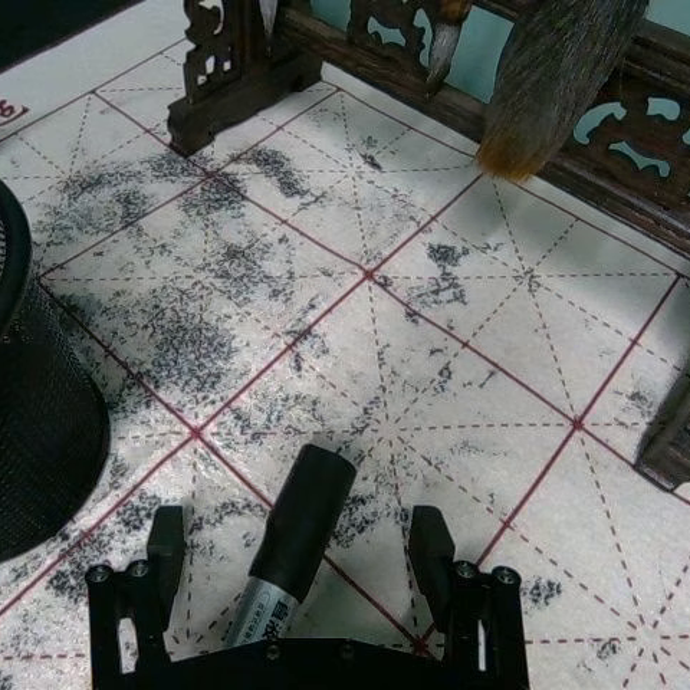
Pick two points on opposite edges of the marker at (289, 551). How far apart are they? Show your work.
True size: about 1.9 cm
Opposite edges: (262, 541), (320, 564)
Size in the image = sqrt((320 - 262)^2 + (564 - 541)^2) = 62 px
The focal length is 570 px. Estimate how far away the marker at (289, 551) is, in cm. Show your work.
Depth = focal length * true size / size in the image = 570 * 1.9 / 62 = 17.5 cm
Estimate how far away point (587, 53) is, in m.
0.149
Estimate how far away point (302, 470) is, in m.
0.181
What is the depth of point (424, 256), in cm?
25.0
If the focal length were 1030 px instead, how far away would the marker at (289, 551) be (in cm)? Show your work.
Depth = focal length * true size / size in the image = 1030 * 1.9 / 62 = 31.6 cm
